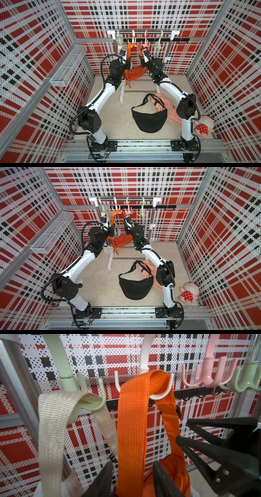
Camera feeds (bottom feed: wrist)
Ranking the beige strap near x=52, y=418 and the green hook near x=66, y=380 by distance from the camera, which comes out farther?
The green hook.
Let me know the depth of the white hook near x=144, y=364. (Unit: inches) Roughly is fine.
~5 in.
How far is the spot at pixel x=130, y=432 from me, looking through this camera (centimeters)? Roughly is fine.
~10 cm.
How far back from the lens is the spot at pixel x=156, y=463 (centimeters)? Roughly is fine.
~8 cm.
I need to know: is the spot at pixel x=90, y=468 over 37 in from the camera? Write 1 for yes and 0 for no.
0
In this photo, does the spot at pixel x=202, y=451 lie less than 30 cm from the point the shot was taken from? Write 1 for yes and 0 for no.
1
